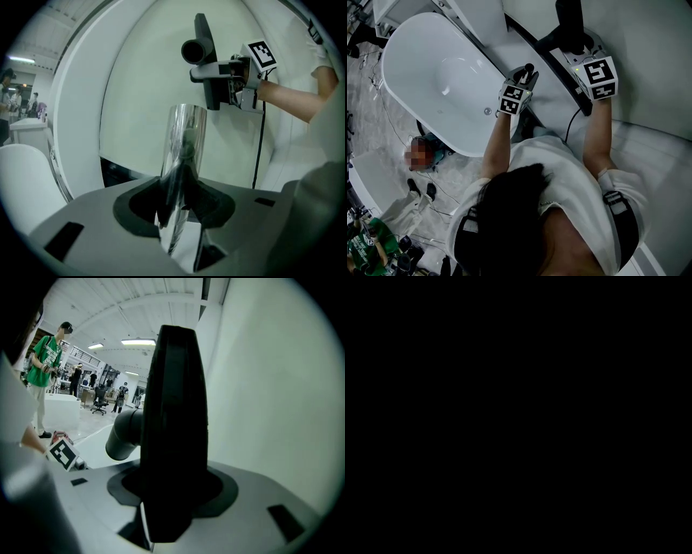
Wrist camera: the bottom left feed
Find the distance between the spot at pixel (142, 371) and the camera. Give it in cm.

Close to 491.6 centimeters.

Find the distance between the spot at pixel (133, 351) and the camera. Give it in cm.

Close to 273.6 centimeters.

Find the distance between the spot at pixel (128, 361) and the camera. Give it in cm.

Close to 383.0 centimeters.

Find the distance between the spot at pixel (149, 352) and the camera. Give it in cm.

Close to 259.5 centimeters.

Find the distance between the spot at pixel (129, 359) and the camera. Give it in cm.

Close to 361.4 centimeters.

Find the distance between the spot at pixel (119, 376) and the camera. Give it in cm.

Close to 536.4 centimeters.

